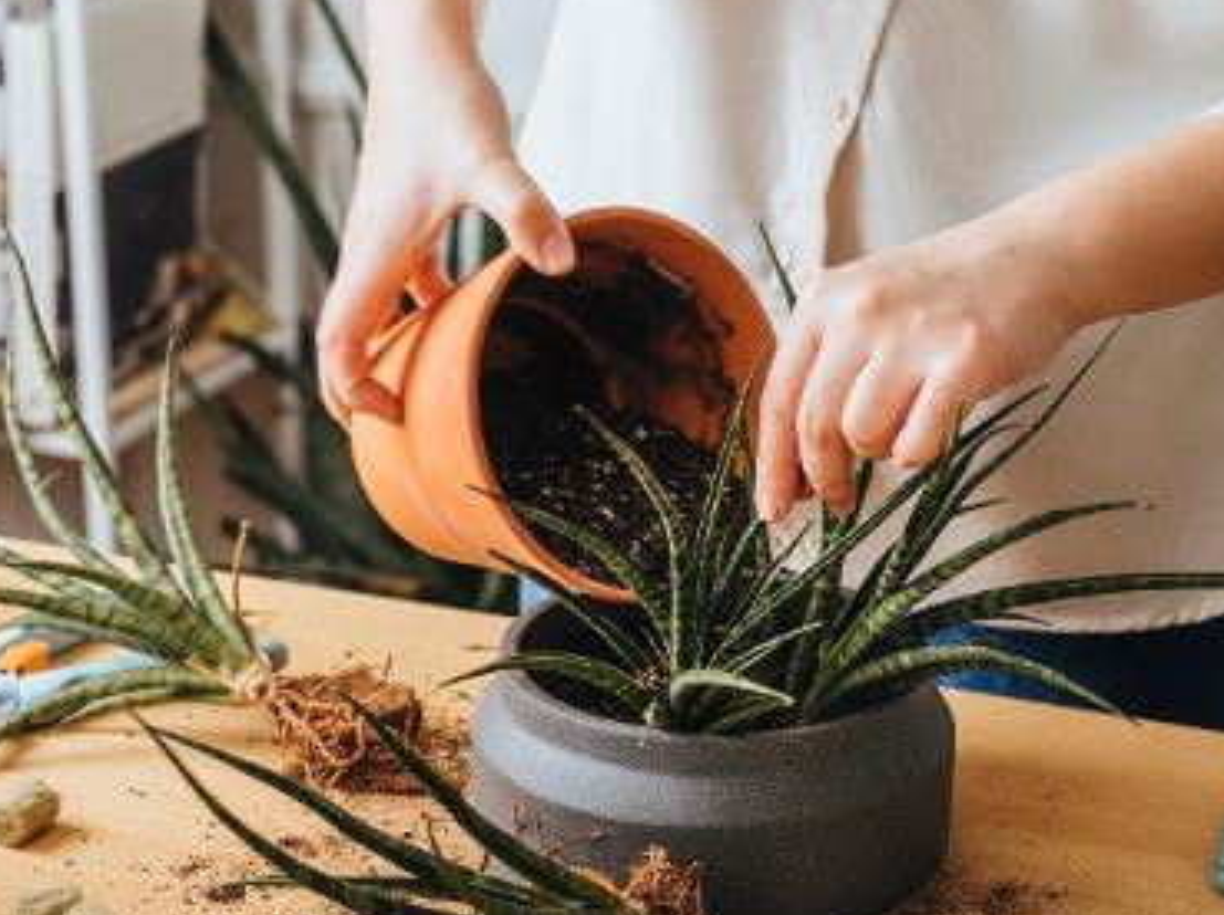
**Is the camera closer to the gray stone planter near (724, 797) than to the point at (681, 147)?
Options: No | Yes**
Yes

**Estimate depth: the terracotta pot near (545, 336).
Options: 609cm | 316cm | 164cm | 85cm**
164cm

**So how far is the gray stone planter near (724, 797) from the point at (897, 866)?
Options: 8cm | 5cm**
8cm

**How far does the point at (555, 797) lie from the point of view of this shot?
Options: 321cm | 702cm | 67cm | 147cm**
147cm

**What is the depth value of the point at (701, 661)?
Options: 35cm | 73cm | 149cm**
149cm

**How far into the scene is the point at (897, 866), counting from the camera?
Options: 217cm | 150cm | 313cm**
150cm

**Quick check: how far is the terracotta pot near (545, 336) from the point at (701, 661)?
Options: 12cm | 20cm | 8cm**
20cm

